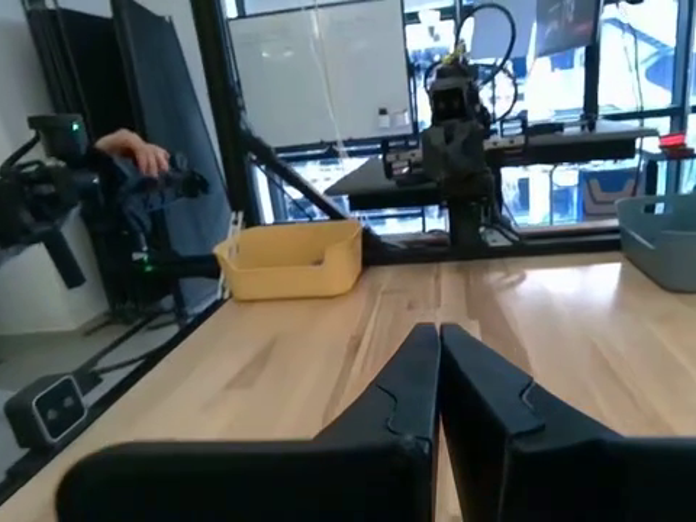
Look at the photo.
Looking at this photo, would you say point [255, 96] is nearer to the camera than point [228, 498]? (Y/N)
Answer:
N
What's the camera's distance to point [139, 195]?
Answer:
80 cm
Find the depth of point [347, 155].
Answer:
337 cm
Figure out the depth difference between point [692, 25] and the closer point [574, 382]
Answer:
257 cm
Where along the depth axis is point [31, 403], counting from the camera?
Answer:
41 cm
